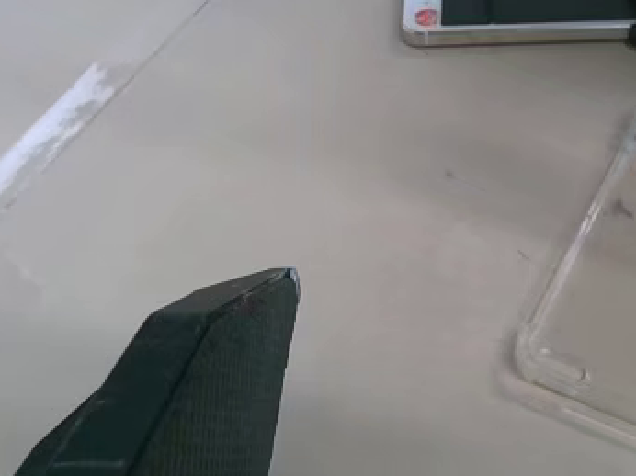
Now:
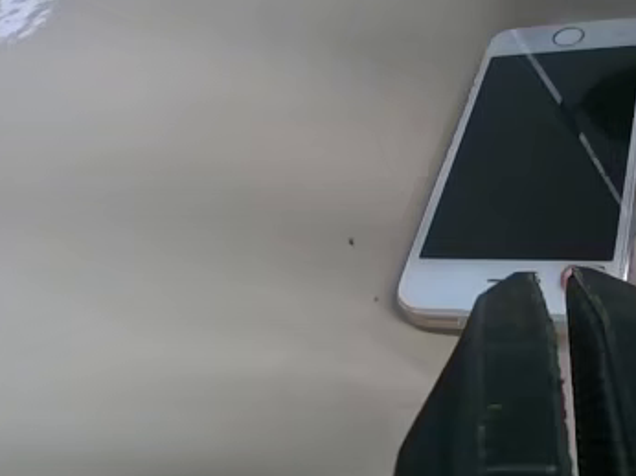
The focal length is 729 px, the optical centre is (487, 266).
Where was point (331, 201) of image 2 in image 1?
[439, 145]
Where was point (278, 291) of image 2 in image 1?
[391, 206]
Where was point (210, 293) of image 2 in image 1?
[345, 202]
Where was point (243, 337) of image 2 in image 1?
[362, 234]
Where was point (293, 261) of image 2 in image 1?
[404, 186]
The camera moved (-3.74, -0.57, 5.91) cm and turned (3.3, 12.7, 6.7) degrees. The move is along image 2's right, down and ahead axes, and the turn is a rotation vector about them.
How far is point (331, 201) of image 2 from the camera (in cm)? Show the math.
Same point in image 1: (439, 145)
Lens distortion: small
Corrected for the turn = (439, 145) rotated by (-3.3, -12.7, -6.7) degrees = (261, 200)
Disparity in x = 261 - 331 = -70 px
Pixels from centre = 261 - 487 = -226 px
Depth = (focal length · move right - pixels from centre · move ahead) / disparity = (729 · (-3.74) - (-226) · 5.91) / (-70) = (-2726.46 - (-1335.66)) / (-70) = -1390.8 / (-70) = 19.9 cm
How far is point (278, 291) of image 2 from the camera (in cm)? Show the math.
Same point in image 1: (391, 206)
Lens distortion: small
Corrected for the turn = (391, 206) rotated by (-3.3, -12.7, -6.7) degrees = (215, 268)
Disparity in x = 215 - 278 = -63 px
Pixels from centre = 215 - 487 = -272 px
Depth = (focal length · move right - pixels from centre · move ahead) / disparity = (729 · (-3.74) - (-272) · 5.91) / (-63) = (-2726.46 - (-1607.52)) / (-63) = -1118.94 / (-63) = 17.8 cm
